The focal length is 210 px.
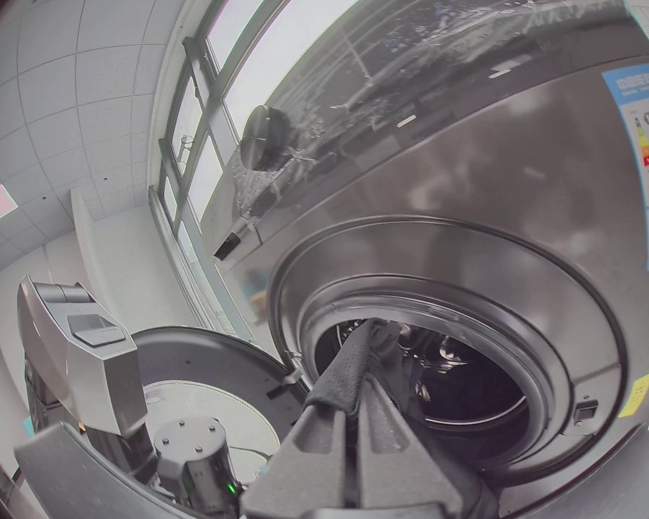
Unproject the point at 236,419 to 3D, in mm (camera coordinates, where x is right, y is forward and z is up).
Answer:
(-146, 270, -252)

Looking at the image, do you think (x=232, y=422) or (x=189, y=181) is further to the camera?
(x=189, y=181)

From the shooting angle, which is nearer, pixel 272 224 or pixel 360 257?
pixel 360 257

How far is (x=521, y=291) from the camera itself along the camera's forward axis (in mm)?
97

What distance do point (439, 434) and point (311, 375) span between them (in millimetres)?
249

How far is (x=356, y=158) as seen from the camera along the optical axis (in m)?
0.130

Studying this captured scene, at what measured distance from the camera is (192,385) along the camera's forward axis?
277 mm

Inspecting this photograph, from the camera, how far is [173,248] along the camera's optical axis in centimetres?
307.7

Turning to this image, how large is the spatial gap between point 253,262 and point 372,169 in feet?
0.673

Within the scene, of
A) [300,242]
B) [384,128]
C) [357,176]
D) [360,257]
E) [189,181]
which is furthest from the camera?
[189,181]

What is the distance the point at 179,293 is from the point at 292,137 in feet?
12.597

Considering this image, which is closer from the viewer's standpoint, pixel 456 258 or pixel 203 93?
pixel 456 258

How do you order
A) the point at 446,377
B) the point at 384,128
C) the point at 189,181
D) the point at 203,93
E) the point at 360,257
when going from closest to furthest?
the point at 384,128
the point at 360,257
the point at 446,377
the point at 203,93
the point at 189,181

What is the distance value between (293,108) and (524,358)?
0.863ft

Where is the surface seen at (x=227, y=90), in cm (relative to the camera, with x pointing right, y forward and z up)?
(-72.4, 118.7, 120.2)

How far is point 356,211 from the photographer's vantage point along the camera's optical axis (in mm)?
148

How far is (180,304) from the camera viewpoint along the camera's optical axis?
120.43 inches

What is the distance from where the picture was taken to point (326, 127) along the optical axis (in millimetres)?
128

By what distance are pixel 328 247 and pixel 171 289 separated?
12.579 ft

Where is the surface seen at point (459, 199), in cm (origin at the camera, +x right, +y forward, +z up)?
(7.5, 10.1, 3.4)

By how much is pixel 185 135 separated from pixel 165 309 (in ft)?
8.516

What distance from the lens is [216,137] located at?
1.240m

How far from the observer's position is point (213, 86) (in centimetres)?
120.2
